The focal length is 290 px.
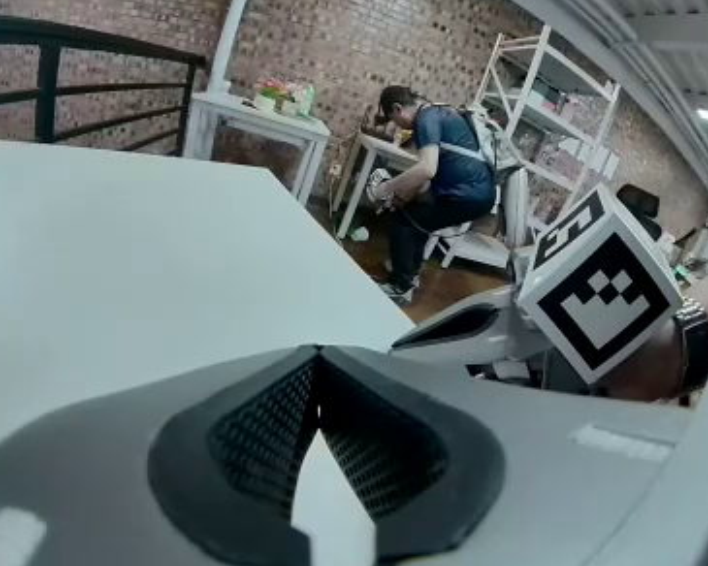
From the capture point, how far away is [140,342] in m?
0.19

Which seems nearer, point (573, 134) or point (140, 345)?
point (140, 345)

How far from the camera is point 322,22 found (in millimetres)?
1715

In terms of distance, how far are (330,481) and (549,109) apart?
2710 mm

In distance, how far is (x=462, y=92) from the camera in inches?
88.04

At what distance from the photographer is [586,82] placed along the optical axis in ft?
5.69

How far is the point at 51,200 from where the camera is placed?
0.23m

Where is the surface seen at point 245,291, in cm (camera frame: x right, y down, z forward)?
(-10.4, 1.1, 27.5)

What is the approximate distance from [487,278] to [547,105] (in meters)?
1.54

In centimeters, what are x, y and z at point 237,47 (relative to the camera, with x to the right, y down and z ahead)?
(-90.9, -182.9, 171.0)

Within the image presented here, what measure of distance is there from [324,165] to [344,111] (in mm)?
514

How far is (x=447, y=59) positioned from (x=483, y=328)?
2.78 meters

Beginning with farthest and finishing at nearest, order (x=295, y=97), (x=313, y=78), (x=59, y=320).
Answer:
1. (x=313, y=78)
2. (x=295, y=97)
3. (x=59, y=320)

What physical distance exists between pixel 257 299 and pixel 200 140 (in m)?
2.19

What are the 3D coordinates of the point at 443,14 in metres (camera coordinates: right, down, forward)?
(0.841, -2.213, 1.797)

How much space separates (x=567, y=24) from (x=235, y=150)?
3598mm

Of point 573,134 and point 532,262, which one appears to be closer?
point 532,262

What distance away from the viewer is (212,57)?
1.74 m

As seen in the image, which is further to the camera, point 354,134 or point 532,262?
point 354,134

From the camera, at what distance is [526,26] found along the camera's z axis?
192.4 cm

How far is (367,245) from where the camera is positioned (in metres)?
2.32

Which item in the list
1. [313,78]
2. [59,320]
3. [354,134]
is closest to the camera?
[59,320]

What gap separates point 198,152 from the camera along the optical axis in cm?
190.9
